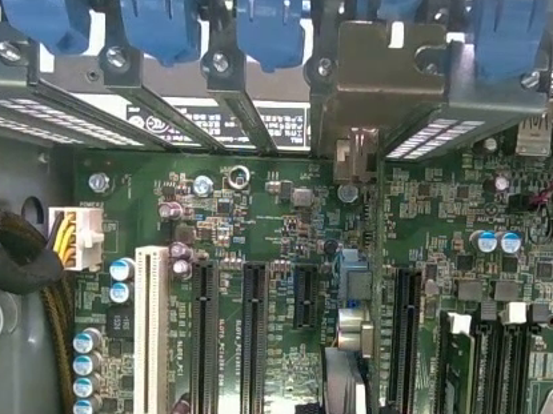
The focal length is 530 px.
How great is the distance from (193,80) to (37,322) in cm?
14.0

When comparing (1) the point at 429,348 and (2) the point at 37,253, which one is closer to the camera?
(2) the point at 37,253

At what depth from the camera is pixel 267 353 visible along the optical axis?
0.21 meters

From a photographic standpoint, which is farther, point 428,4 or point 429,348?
point 429,348

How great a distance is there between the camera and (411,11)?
0.10 meters

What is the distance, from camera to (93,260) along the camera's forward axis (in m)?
0.21

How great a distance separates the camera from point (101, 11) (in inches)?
4.08

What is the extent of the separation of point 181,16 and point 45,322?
0.524 ft

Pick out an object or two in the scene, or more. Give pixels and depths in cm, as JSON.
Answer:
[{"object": "motherboard", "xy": [259, 212], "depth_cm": 21.5}]

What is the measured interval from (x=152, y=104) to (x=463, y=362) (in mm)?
147

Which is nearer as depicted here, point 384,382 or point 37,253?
point 37,253

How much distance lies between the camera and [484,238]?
8.10 inches

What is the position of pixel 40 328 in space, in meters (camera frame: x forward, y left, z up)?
(0.207, 0.091, -0.047)

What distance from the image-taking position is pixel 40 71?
11.1 cm

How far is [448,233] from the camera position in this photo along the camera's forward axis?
20.9 centimetres

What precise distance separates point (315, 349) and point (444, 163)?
9.3 centimetres

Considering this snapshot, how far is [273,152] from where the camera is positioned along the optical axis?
0.688ft

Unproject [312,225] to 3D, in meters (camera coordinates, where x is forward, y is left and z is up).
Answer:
(0.213, -0.015, -0.008)
